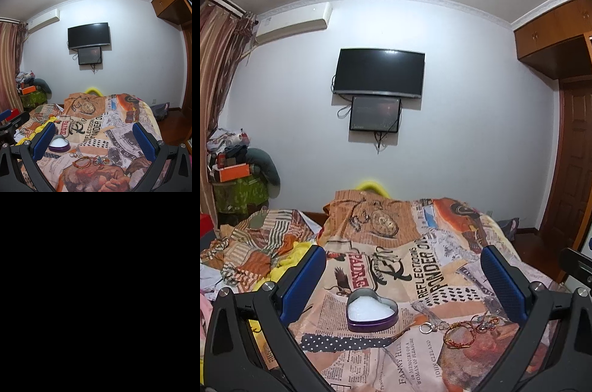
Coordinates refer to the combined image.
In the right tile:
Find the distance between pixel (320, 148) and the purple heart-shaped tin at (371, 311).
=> 1.5m
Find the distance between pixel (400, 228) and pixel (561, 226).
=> 1.9m
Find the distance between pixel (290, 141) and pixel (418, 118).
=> 1.2m
